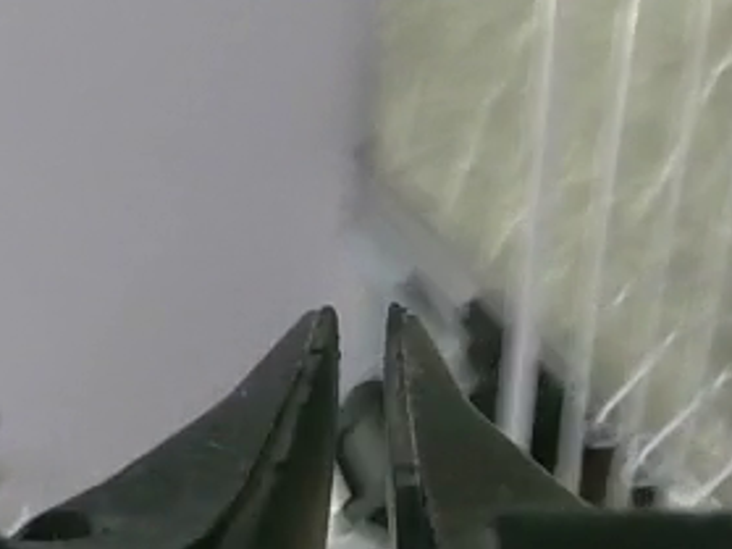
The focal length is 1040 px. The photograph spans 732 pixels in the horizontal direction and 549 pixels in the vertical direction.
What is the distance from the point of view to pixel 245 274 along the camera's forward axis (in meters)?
0.866

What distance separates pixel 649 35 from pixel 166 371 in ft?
1.765

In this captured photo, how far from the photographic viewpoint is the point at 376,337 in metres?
0.884

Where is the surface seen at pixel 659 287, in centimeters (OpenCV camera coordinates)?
(15.2, 0.6, 53.3)

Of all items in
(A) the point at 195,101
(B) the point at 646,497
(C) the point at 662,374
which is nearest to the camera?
(C) the point at 662,374

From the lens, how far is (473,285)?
71.0cm

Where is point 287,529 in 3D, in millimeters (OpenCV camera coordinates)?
(-8, 26, 106)

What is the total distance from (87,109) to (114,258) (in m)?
0.129

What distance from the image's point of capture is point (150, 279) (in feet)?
2.719

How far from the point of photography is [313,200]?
0.856m

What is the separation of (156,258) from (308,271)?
5.45 inches

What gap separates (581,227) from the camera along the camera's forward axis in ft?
1.924

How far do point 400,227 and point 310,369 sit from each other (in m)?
0.669

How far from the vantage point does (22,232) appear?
2.484ft

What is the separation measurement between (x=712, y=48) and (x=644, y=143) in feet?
0.233

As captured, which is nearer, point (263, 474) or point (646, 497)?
point (263, 474)

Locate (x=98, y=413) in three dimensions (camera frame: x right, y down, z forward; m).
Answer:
(-0.224, 0.115, 0.878)

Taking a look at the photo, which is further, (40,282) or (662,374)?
(40,282)

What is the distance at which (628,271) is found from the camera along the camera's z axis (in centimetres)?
55.4

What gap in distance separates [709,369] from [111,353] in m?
0.508

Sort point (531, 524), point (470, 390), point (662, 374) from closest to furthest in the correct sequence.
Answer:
1. point (531, 524)
2. point (662, 374)
3. point (470, 390)

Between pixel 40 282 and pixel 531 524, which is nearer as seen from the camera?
pixel 531 524

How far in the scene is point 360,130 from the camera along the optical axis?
833 mm
